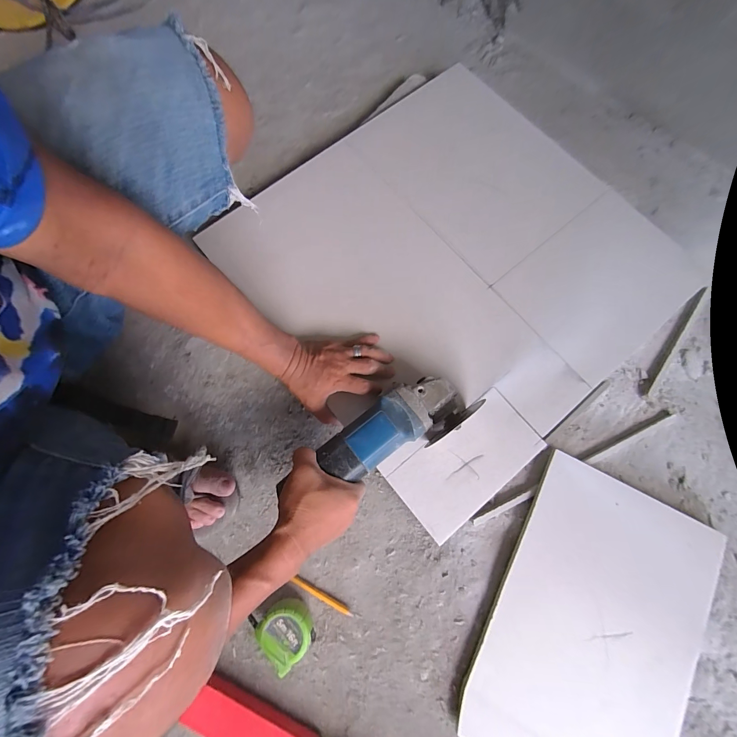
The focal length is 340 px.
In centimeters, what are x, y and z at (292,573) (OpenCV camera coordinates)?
(-7.5, 20.1, 33.0)

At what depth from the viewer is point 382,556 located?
0.469 metres

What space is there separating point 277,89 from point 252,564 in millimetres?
839

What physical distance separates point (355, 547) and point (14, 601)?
15.33 inches

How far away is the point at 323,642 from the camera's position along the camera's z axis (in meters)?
0.438

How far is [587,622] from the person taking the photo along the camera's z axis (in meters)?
0.436

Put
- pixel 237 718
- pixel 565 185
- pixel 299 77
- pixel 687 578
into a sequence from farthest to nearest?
1. pixel 299 77
2. pixel 565 185
3. pixel 687 578
4. pixel 237 718

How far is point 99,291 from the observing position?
0.285 metres

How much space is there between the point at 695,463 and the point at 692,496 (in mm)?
48

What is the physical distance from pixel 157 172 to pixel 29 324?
0.532 ft

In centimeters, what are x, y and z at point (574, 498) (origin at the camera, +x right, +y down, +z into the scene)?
(28.8, 18.2, 47.1)

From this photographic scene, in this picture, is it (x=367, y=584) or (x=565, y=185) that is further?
(x=565, y=185)

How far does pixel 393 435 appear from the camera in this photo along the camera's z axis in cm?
41.4

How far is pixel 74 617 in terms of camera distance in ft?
0.442

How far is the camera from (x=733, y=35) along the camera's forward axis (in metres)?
0.513

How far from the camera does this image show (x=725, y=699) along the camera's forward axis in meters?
0.418

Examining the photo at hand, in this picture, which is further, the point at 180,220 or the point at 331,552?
the point at 331,552

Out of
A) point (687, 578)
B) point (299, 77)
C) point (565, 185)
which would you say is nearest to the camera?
point (687, 578)

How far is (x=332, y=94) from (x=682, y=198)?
68.6 centimetres

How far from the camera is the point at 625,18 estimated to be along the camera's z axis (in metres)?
0.561

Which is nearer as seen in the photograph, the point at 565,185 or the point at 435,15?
the point at 565,185

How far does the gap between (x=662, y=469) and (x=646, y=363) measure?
0.161 m

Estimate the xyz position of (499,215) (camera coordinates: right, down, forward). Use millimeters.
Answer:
(216, -253, 554)
